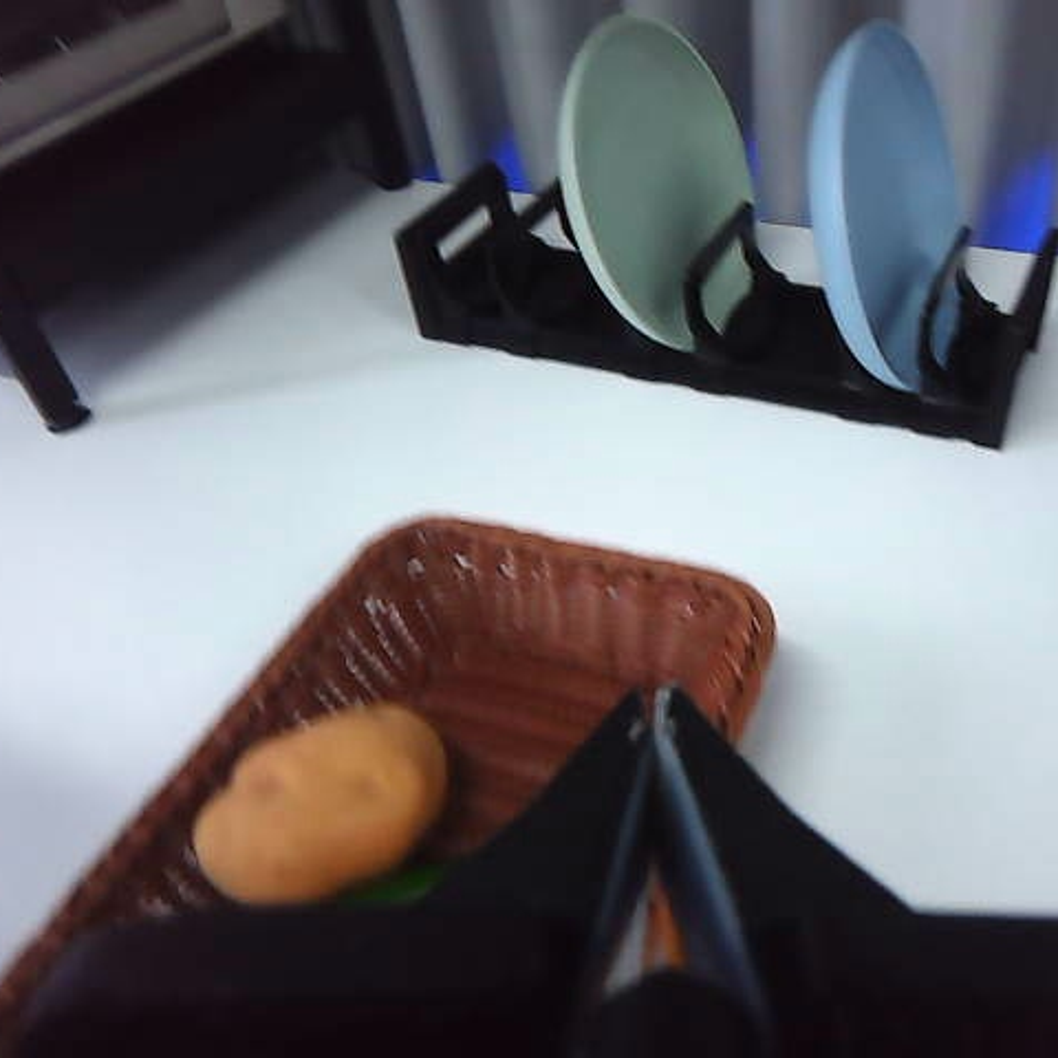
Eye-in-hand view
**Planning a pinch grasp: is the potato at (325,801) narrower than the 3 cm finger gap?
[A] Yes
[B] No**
B

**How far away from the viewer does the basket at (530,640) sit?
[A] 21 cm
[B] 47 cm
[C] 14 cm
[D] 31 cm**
B

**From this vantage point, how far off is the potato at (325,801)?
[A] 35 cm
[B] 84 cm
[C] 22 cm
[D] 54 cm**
A

